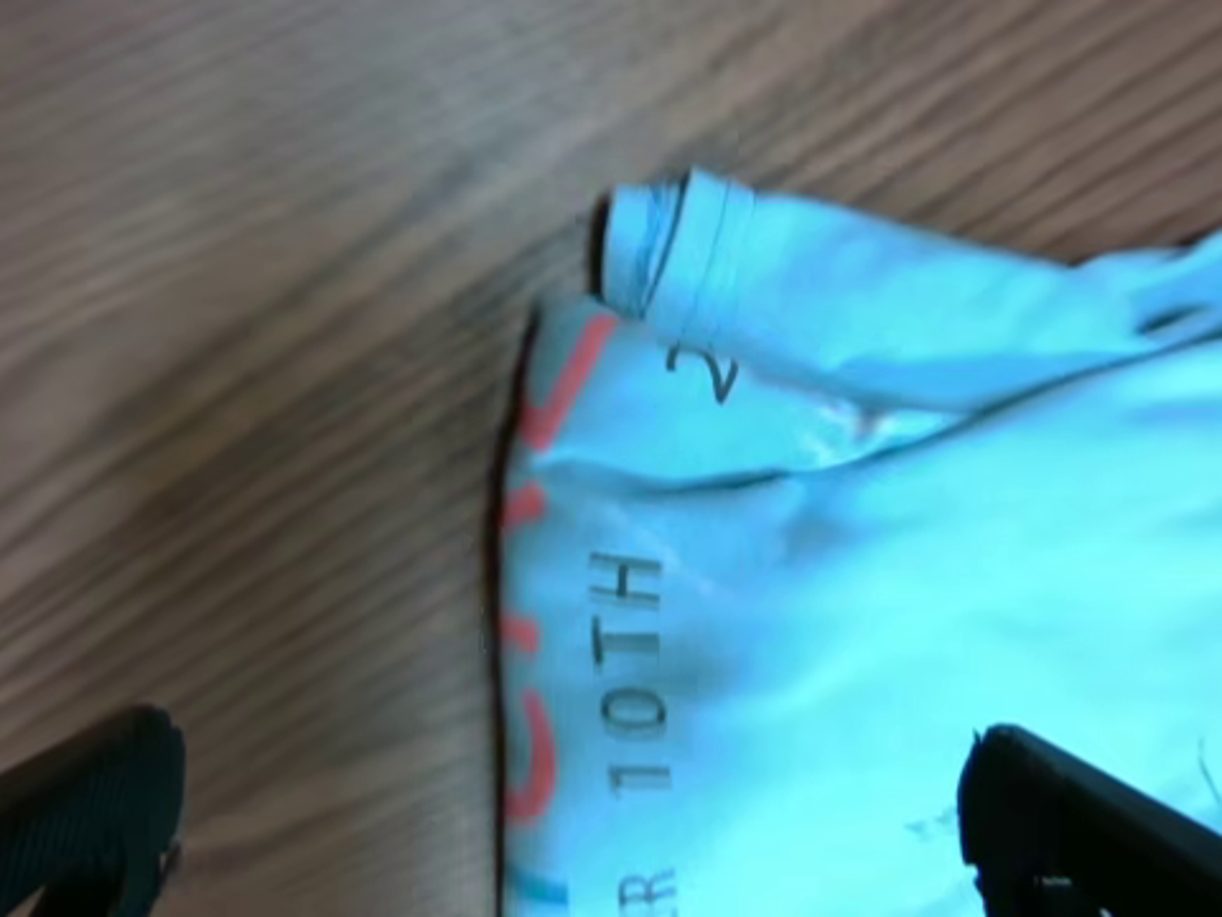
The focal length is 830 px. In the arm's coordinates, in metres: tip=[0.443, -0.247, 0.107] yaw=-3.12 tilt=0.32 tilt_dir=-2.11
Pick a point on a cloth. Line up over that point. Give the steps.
Cloth: pixel (922, 467)
Going straight down, the gripper lands at: (506, 549)
Offset right in the image: about 0.089 m
Offset up in the image: about 0.017 m
Image right, in the arm's axes = (cos(yaw), sin(yaw)) = (cos(-3.12), sin(-3.12)) = (-1.000, -0.022)
Image up, in the arm's axes = (-sin(yaw), cos(yaw)) = (0.022, -1.000)
Move = offset right * image right + offset up * image up = 0.089 * (-1.000, -0.022) + 0.017 * (0.022, -1.000) = (-0.089, -0.019) m
Target = tip + move = (0.443, -0.247) + (-0.089, -0.019) = (0.354, -0.266) m
Length of the move = sqrt((-0.089)^2 + (-0.019)^2) = 0.091 m
Lined up to begin with (within 0.02 m)? 0.091 >= 0.02, so no
